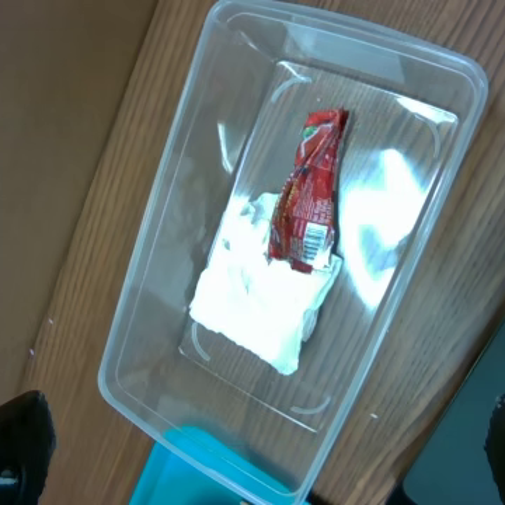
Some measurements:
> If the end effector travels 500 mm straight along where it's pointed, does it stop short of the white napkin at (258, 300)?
No
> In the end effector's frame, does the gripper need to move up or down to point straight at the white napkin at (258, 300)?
Down
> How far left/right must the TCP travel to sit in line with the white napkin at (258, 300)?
10 mm to the left
